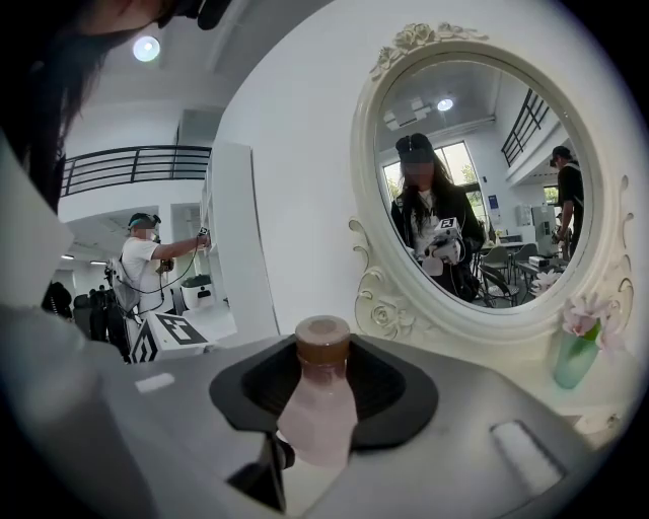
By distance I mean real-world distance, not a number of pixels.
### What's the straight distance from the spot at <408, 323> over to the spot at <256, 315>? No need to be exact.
79 cm

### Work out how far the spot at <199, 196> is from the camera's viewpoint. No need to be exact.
227 cm

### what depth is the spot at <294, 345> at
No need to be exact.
9 cm

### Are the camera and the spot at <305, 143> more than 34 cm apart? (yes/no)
Yes

